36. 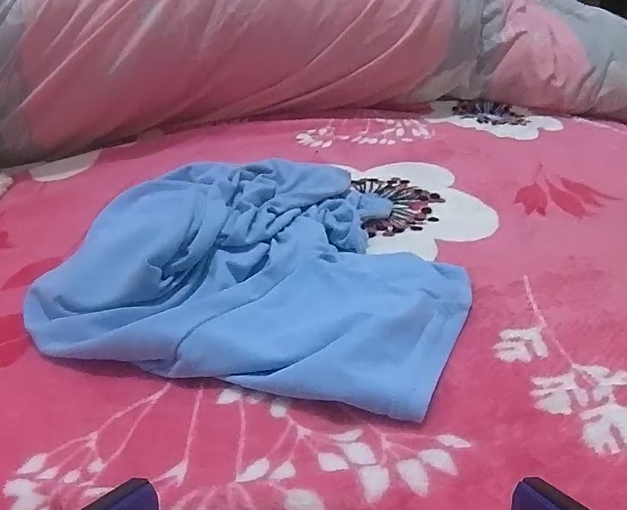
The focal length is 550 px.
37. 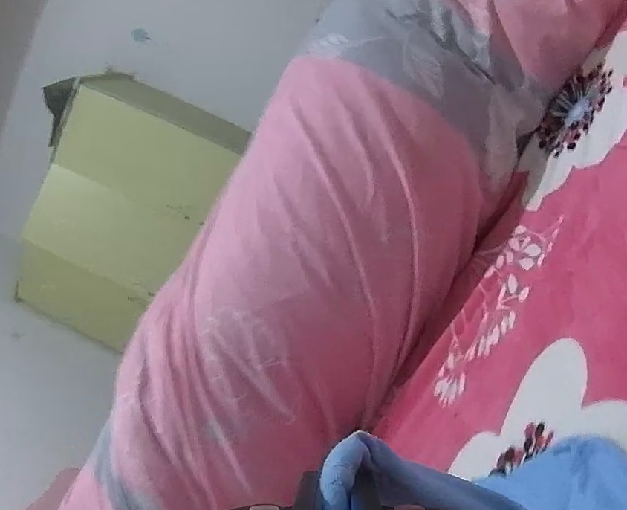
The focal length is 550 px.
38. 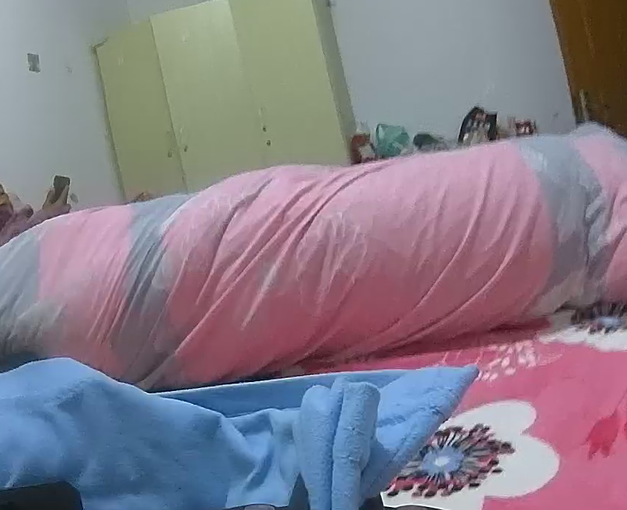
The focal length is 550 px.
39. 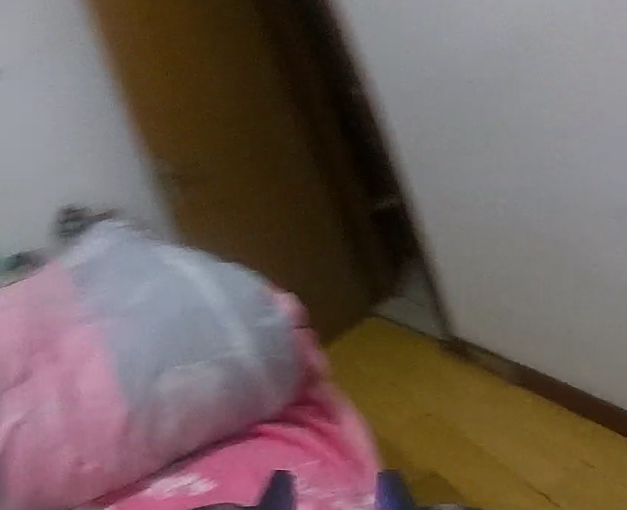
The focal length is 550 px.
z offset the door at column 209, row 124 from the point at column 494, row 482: 822 mm.
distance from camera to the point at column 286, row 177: 2094 mm.
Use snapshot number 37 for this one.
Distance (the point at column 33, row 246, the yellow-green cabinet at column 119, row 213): 442 mm.
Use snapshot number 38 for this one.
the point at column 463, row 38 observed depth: 2431 mm.
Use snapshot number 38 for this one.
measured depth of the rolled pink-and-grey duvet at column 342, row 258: 750 mm.
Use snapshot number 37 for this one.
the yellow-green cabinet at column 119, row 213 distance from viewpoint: 2150 mm.
